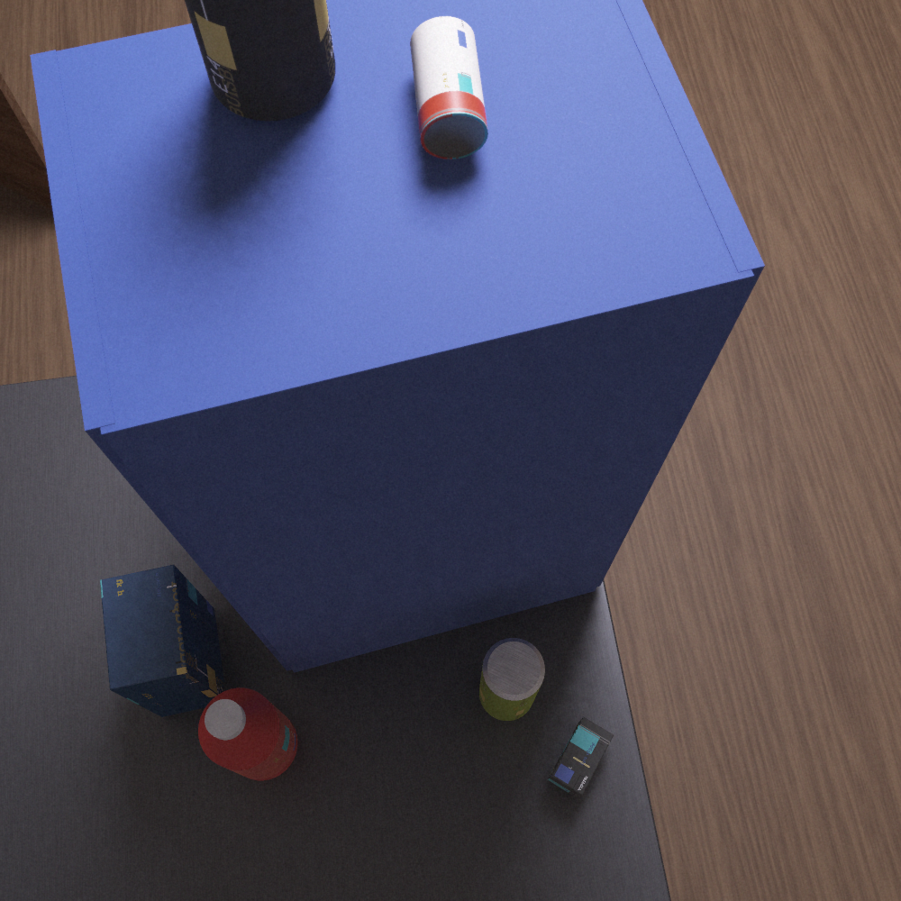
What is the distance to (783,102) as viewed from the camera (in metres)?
2.021

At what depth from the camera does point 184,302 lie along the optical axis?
1.545ft

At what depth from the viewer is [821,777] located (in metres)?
1.524

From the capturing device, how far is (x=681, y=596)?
1.632 metres

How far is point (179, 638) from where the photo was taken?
32.90 inches

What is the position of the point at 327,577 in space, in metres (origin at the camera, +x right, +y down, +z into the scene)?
(-0.089, 0.092, 0.730)

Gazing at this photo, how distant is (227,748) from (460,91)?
1.843 feet

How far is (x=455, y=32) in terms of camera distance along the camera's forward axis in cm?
49.2

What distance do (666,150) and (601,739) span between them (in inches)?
23.05

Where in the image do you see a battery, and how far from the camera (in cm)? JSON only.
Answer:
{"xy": [448, 88], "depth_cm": 47.8}

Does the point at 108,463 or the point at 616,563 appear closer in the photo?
the point at 108,463

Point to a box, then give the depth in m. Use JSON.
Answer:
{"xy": [161, 641], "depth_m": 0.834}

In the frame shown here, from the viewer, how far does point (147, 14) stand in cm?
211.6

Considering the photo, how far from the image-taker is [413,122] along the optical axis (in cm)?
51.1

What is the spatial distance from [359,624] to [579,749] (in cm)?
23.3

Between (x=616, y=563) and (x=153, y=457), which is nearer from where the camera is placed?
(x=153, y=457)

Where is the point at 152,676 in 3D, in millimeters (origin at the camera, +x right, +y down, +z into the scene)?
(-244, 185, 824)

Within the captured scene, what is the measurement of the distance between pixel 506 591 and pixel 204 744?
291 mm

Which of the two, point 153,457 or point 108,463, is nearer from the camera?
point 153,457
